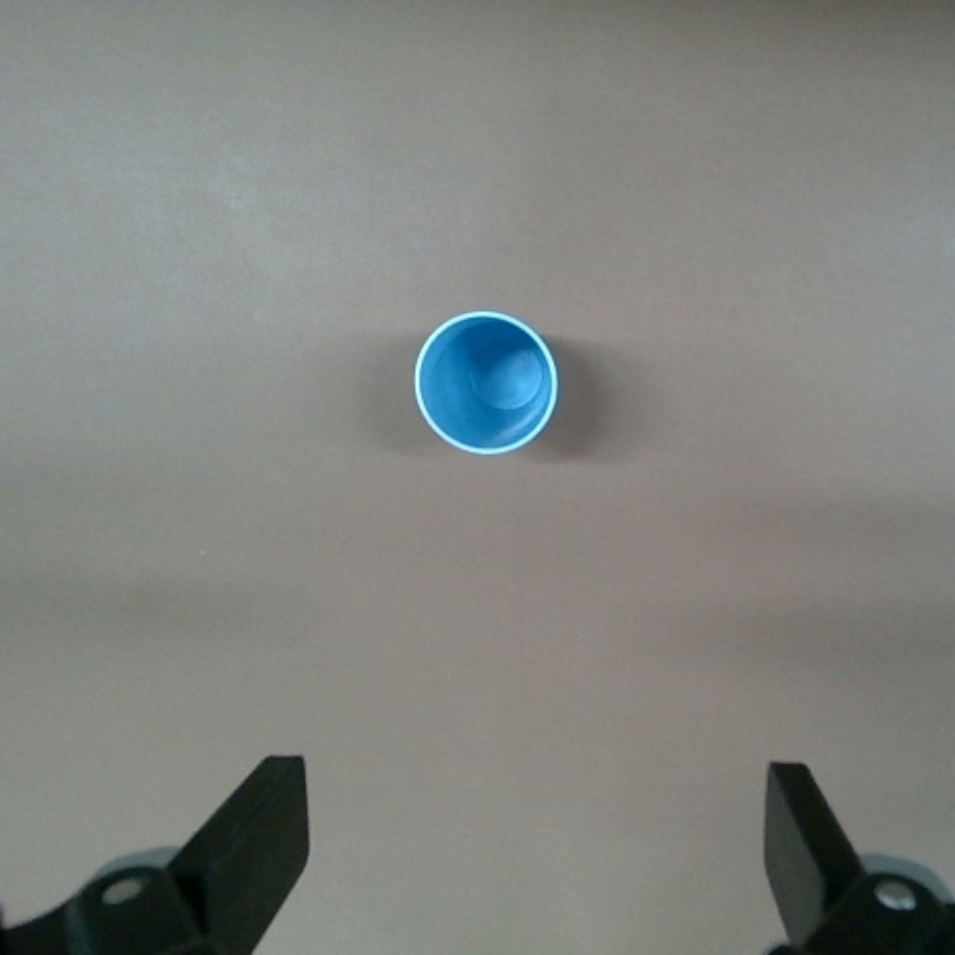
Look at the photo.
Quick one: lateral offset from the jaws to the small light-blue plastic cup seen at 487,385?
5.9 centimeters to the left
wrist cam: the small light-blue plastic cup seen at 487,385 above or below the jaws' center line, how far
8.8 centimeters up
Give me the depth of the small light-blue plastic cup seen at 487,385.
53.7 centimeters
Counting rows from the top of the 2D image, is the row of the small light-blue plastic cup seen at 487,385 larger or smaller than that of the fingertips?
smaller
